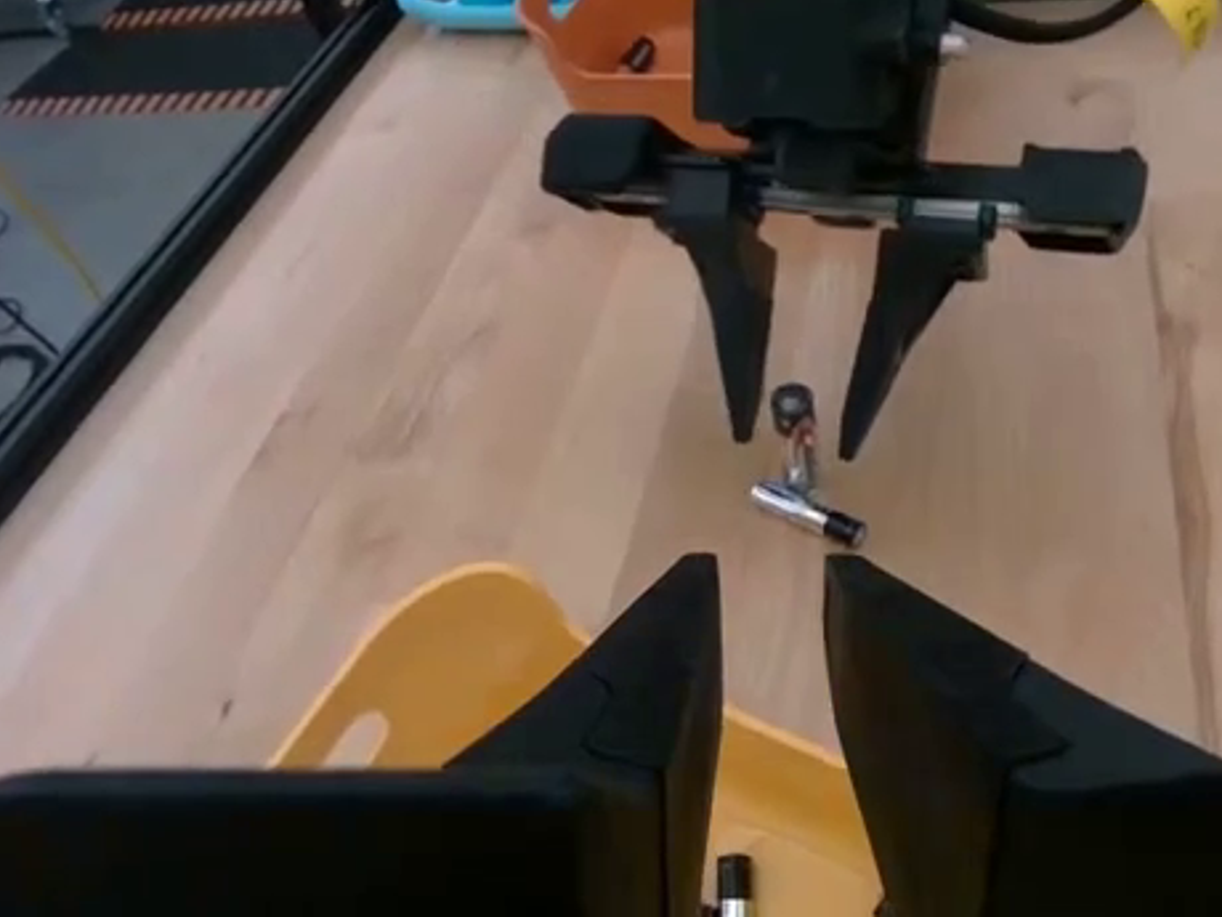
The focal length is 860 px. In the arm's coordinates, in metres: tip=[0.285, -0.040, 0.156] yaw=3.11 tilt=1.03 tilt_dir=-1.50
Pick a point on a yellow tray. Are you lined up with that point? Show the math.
Yellow tray: at (474, 641)
Spot straight below the gripper: (840, 891)
Gap right in the image ≈ -0.097 m
Gap up in the image ≈ 0.057 m
Image right, in the arm's axes = (cos(yaw), sin(yaw)) = (cos(3.11), sin(3.11)) = (-1.000, 0.032)
Image up, in the arm's axes = (-sin(yaw), cos(yaw)) = (-0.032, -1.000)
Move = gap right × image right + gap up × image up = -0.097 × (-1.000, 0.032) + 0.057 × (-0.032, -1.000) = (0.095, -0.060) m
Target = tip + move = (0.285, -0.040) + (0.095, -0.060) = (0.380, -0.100) m
Distance to move = √(0.095² + (-0.060)²) = 0.112 m
Lined up (within 0.02 m)? 0.112 ≥ 0.02, so no
